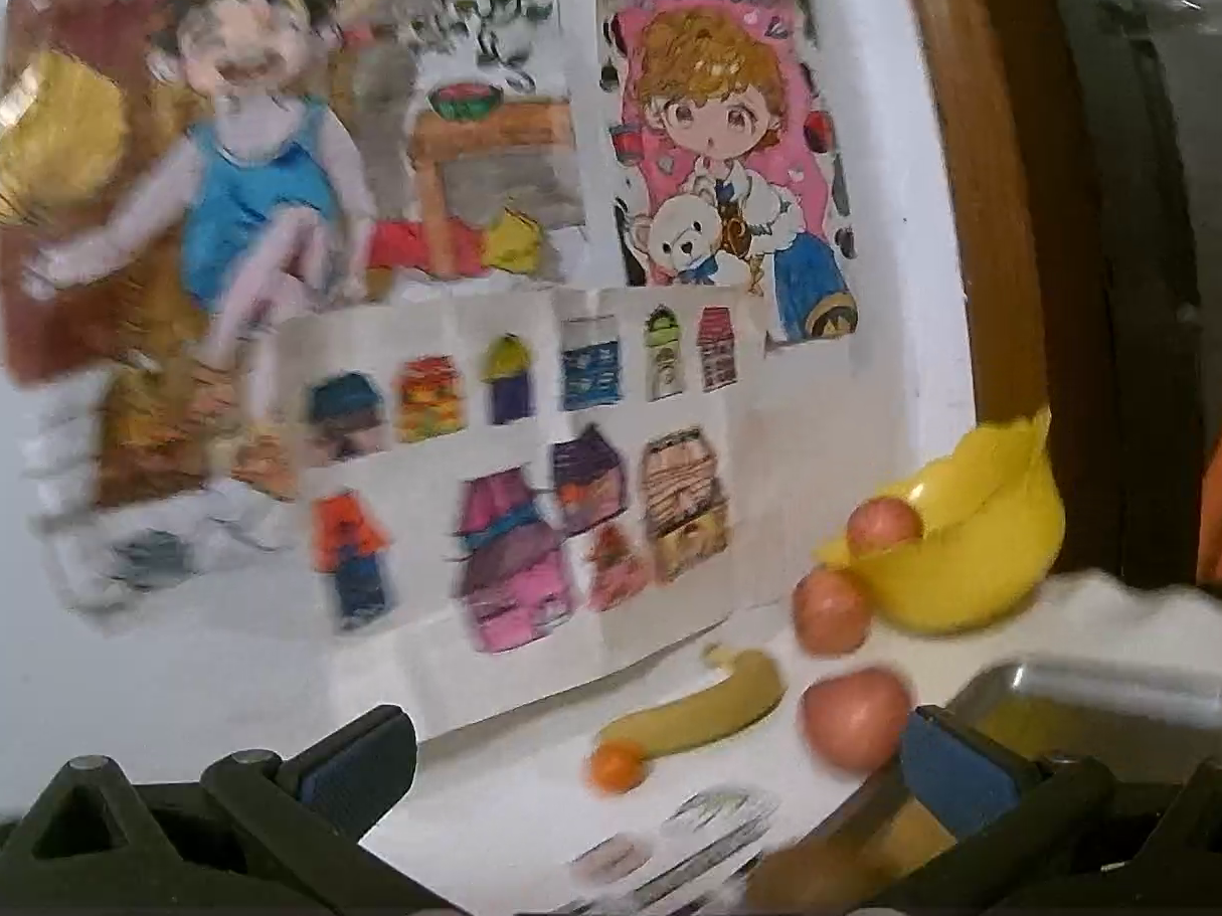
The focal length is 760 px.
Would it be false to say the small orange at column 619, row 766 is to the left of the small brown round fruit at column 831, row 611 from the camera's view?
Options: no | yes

no

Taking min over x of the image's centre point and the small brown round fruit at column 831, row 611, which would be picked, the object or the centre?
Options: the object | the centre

the centre

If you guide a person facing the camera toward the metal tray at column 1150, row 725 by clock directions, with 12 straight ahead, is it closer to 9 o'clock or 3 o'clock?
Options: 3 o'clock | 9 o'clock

9 o'clock

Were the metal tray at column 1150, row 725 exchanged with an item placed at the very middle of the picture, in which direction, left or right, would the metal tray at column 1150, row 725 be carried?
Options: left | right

left

